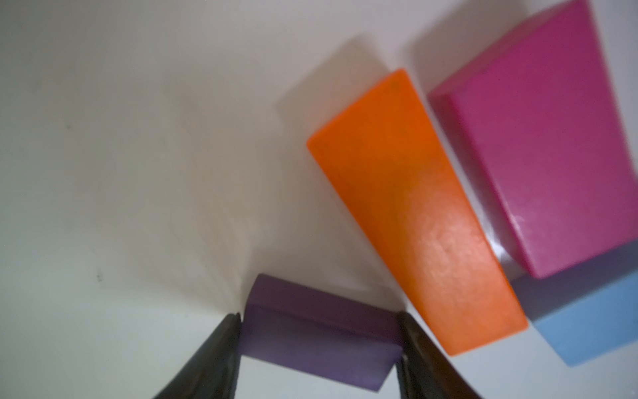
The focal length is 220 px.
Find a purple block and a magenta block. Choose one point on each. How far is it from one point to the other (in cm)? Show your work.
Purple block: pixel (326, 335), depth ≈ 7.9 cm
Magenta block: pixel (526, 112), depth ≈ 5.0 cm
Gap in the image plane ≈ 7.7 cm
Depth gap = 7.9 − 5.0 = 2.9 cm
Total distance = √(gap in the image plane² + depth gap²) = √(7.7² + 2.9²) = 8.2 cm
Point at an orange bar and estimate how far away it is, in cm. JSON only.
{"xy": [377, 151], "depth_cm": 5.5}
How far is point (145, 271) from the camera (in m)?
0.095
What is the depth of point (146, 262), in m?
0.093
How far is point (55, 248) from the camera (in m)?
0.094
